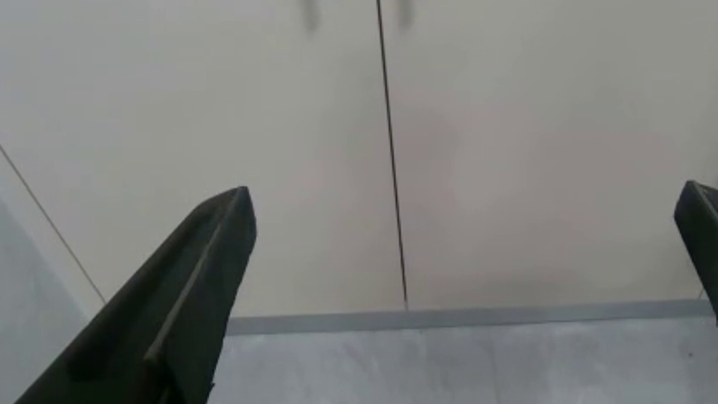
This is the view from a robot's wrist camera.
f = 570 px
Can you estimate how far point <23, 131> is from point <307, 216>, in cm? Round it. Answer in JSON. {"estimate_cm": 28}
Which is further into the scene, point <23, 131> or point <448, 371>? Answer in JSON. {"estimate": "point <448, 371>"}
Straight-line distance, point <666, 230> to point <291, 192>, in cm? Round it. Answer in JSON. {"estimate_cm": 44}
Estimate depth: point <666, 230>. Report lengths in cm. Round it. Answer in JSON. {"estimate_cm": 64}
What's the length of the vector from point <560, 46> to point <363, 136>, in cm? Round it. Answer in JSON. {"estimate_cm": 21}
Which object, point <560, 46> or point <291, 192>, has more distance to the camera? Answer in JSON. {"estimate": "point <291, 192>"}
